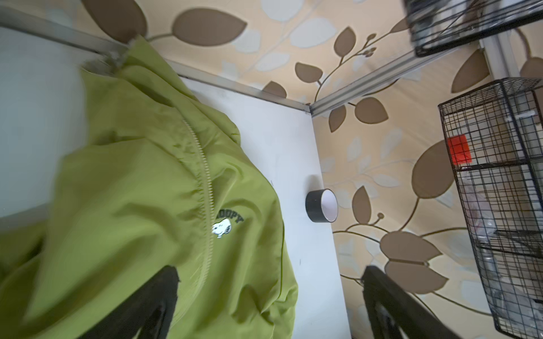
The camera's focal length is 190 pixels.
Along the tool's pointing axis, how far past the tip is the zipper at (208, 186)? ~152 millimetres
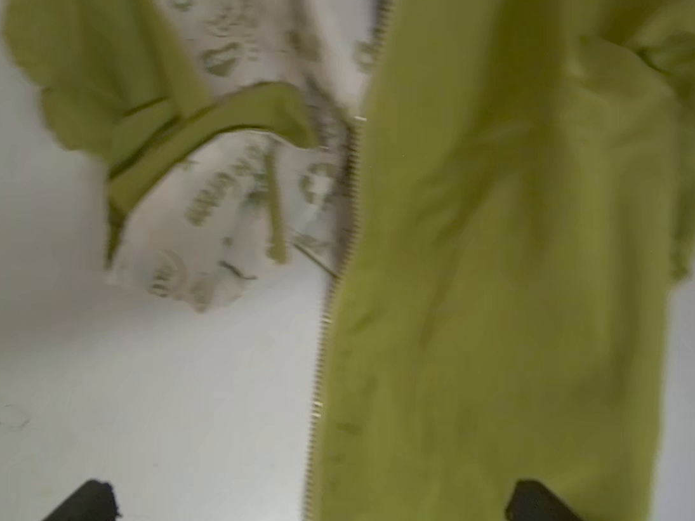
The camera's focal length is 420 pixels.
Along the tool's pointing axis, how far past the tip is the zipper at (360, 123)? ~207 millimetres
